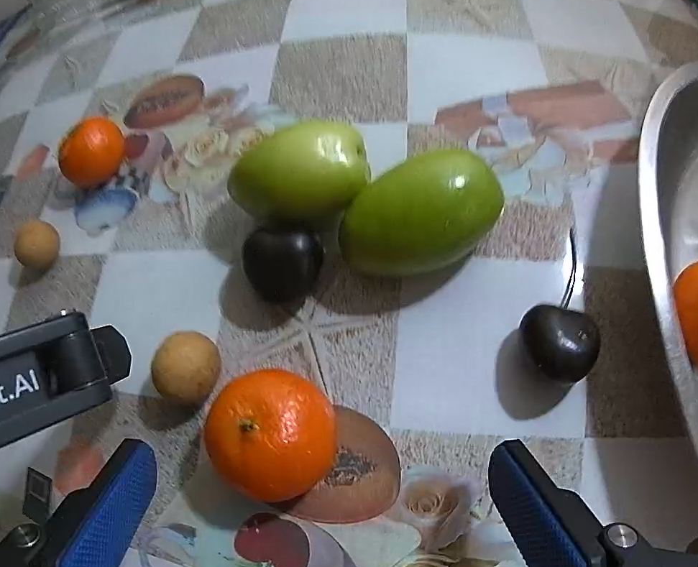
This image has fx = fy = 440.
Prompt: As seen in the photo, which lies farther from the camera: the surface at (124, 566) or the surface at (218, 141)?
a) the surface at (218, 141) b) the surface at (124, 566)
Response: a

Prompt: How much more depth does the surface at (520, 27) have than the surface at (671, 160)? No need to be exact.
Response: 2 inches.

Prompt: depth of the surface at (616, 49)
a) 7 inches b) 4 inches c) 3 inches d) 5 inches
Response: a

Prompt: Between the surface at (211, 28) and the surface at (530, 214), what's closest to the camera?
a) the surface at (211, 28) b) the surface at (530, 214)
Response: b

